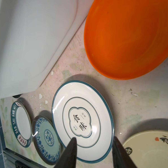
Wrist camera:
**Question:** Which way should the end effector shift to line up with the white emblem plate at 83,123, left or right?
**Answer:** left

